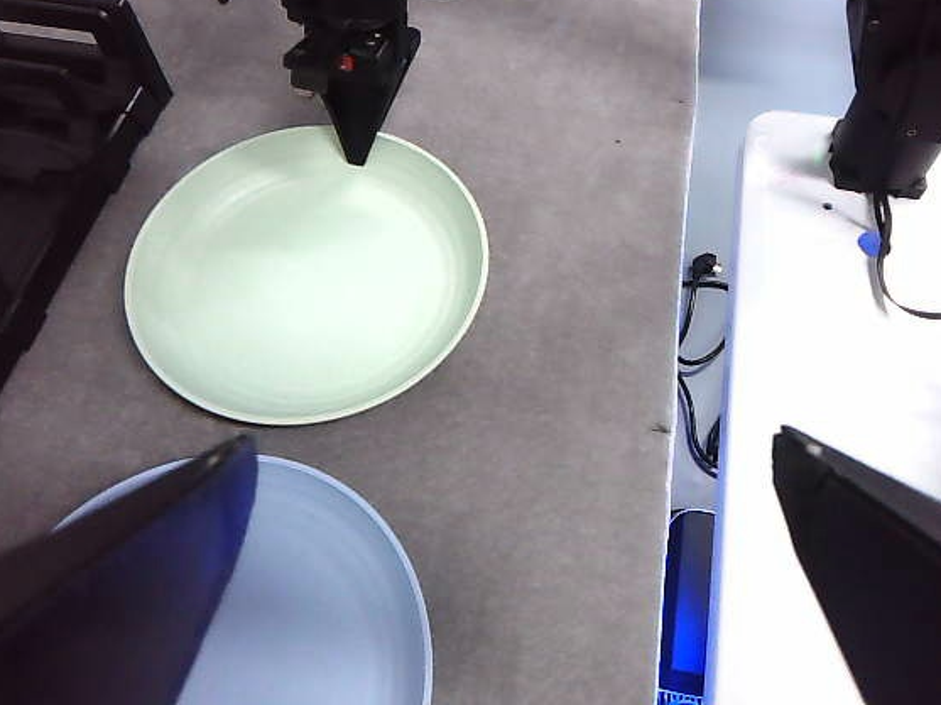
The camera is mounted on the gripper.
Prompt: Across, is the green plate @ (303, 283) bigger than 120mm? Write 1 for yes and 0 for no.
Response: 1

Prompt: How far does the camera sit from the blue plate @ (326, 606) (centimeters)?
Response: The depth is 35.6cm.

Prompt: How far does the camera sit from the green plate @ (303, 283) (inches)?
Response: About 17.7in.

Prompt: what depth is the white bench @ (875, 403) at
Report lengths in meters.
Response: Depth: 0.422m.

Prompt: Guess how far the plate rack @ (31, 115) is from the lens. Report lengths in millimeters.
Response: The plate rack @ (31, 115) sits about 484mm away.

